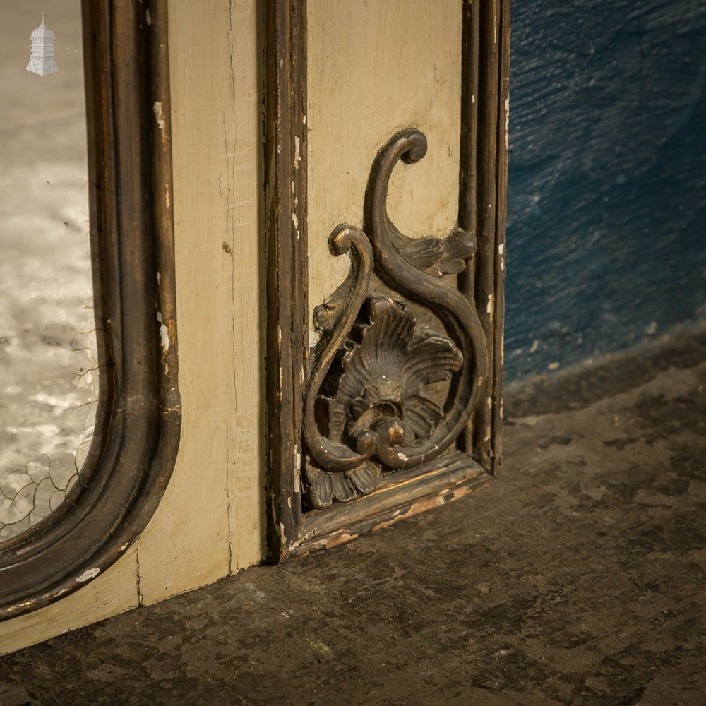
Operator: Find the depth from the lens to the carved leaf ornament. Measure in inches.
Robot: 35.2 inches.
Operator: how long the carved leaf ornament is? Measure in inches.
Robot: 8.3 inches.
